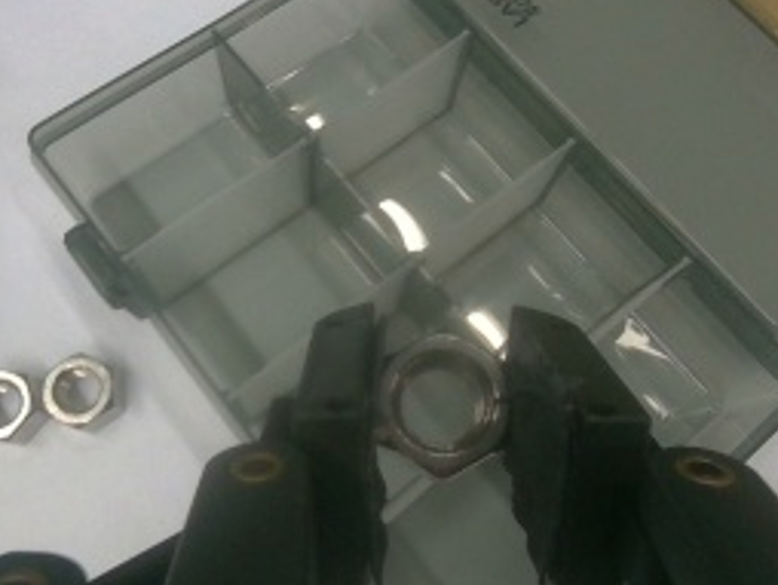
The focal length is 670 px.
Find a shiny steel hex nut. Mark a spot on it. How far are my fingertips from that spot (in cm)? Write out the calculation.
Where the fingertips would meet: at (428, 365), depth ≈ 11.2 cm
Shiny steel hex nut: at (81, 384), depth ≈ 20.9 cm
Ahead = object depth − fingertip depth = 20.9 − 11.2 = 9.7 cm
Right of the fingertips ≈ -10.2 cm
Down from the fingertips ≈ 1.2 cm
Straight-line distance = √(ahead² + right² + down²) = √(9.7² + (-10.2)² + 1.2²) = 14.1 cm
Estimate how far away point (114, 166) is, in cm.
22.1
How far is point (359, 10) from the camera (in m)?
0.242
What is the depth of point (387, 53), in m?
0.250
